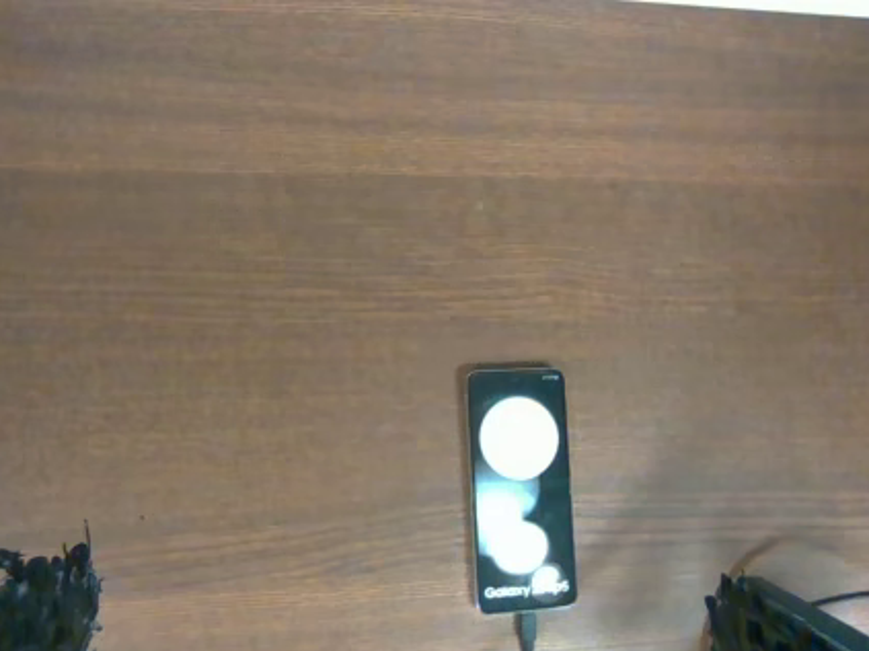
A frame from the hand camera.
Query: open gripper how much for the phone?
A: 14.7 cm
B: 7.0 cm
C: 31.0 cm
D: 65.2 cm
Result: B
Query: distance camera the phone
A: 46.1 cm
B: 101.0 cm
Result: A
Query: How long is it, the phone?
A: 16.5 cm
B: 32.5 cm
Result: A
